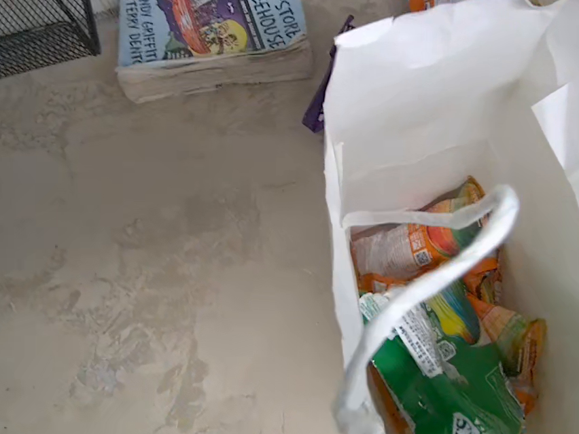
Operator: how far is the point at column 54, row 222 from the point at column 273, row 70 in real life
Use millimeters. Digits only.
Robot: 263
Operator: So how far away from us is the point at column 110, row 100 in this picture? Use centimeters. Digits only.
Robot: 53.8
